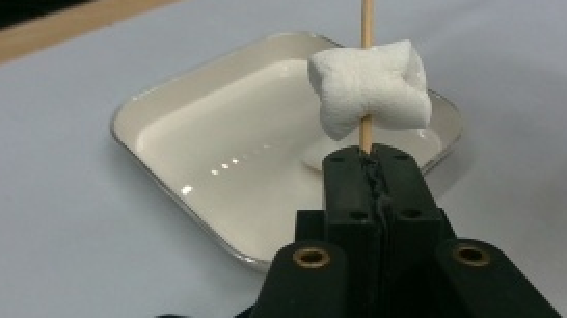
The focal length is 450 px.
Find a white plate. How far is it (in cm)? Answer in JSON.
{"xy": [196, 129], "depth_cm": 26.1}
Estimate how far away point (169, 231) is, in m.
0.212
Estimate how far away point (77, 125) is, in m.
0.266
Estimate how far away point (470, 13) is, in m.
0.372
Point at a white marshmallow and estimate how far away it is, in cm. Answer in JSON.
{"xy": [370, 90], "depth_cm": 11.4}
